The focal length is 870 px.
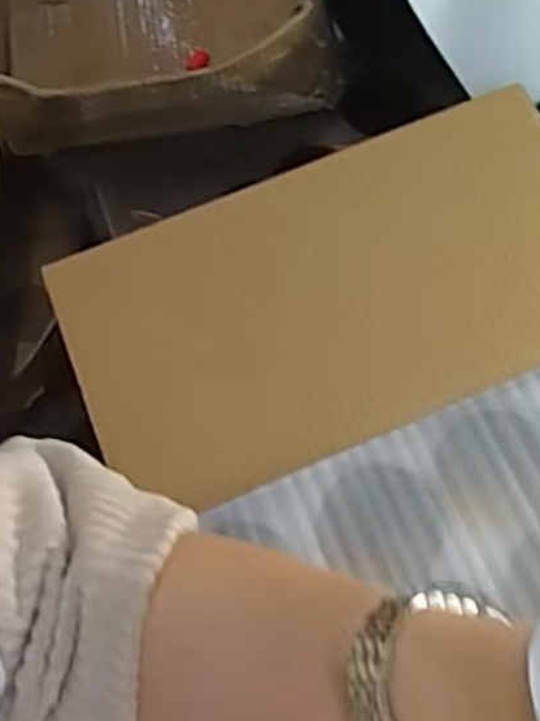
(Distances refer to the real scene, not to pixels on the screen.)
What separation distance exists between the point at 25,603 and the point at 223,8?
56.9cm

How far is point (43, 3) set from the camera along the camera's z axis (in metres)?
0.751

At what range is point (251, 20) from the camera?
707mm

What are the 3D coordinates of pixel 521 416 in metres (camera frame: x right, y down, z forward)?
(0.138, 0.029, 0.473)

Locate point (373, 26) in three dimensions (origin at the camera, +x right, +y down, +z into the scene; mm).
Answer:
(91, -294, 734)

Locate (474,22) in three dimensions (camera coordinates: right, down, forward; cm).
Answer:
(13.5, -22.2, 54.3)

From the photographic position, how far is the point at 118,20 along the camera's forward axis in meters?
0.742

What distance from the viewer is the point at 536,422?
1.547 feet

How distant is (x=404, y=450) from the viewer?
18.75 inches

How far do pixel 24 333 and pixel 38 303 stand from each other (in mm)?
36

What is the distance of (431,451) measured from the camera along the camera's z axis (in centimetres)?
47.5

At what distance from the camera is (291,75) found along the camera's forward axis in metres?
0.641

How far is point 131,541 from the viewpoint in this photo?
0.310 metres

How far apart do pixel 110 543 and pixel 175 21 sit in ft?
1.813

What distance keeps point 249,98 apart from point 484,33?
191 mm

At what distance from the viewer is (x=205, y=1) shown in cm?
72.8
